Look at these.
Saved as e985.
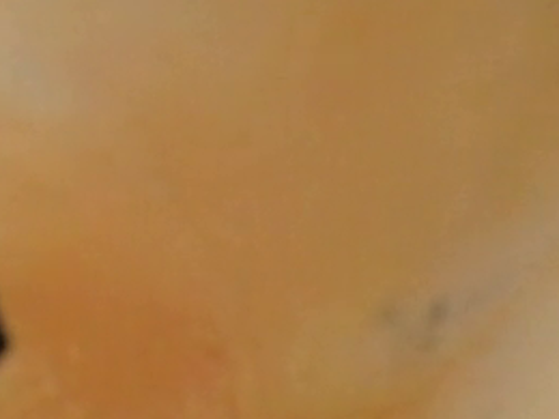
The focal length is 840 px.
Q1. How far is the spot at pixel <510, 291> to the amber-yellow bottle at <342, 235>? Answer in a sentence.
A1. Between the spot at pixel <510, 291> and the amber-yellow bottle at <342, 235>, the distance is 0.011 m.

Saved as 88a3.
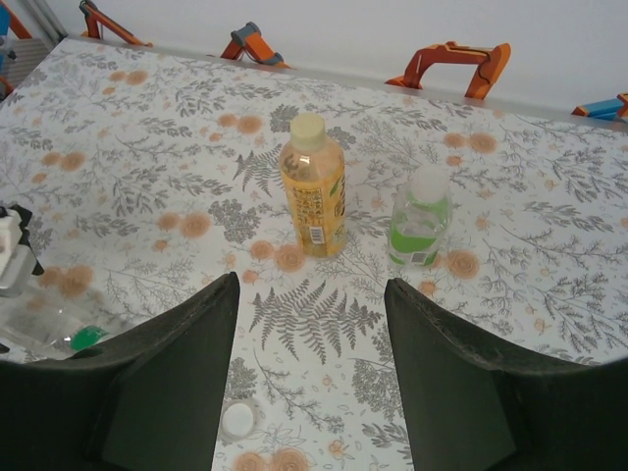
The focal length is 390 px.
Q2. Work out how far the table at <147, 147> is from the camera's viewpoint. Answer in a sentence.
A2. Seen from the camera, the table at <147, 147> lies at a depth of 0.622 m.

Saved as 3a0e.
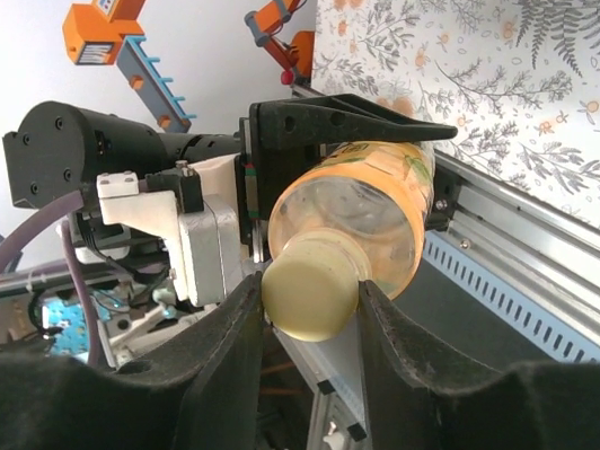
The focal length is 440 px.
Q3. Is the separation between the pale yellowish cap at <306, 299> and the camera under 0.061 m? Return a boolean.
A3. false

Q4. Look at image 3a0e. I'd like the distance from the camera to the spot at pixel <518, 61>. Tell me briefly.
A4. The depth of the spot at pixel <518, 61> is 0.391 m.

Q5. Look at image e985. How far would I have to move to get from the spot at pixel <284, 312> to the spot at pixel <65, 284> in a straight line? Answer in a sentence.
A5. Measured point to point, the spot at pixel <284, 312> and the spot at pixel <65, 284> are 0.013 m apart.

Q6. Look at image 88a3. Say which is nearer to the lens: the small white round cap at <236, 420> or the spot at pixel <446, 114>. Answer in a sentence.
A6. Of the small white round cap at <236, 420> and the spot at pixel <446, 114>, the one in front from the camera's view is the small white round cap at <236, 420>.

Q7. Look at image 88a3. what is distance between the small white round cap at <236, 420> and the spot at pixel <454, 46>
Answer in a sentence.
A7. The small white round cap at <236, 420> and the spot at pixel <454, 46> are 0.591 m apart.

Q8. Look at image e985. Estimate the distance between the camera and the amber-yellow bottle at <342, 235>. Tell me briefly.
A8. The amber-yellow bottle at <342, 235> sits 0.047 m from the camera.

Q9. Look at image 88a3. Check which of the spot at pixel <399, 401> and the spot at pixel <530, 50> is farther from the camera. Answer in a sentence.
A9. Of the two, the spot at pixel <399, 401> and the spot at pixel <530, 50>, the farther is the spot at pixel <530, 50>.

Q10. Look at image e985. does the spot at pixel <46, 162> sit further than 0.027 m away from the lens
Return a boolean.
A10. true

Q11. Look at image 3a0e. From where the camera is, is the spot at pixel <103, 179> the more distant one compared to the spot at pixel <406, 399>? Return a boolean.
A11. true

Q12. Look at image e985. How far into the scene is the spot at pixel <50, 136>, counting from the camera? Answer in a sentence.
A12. The spot at pixel <50, 136> has a depth from the camera of 0.046 m.

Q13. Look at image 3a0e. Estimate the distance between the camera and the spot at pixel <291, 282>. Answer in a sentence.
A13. The camera depth at the spot at pixel <291, 282> is 0.136 m.

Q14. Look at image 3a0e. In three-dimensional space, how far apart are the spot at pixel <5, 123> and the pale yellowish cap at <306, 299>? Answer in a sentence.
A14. Between the spot at pixel <5, 123> and the pale yellowish cap at <306, 299>, the distance is 0.655 m.

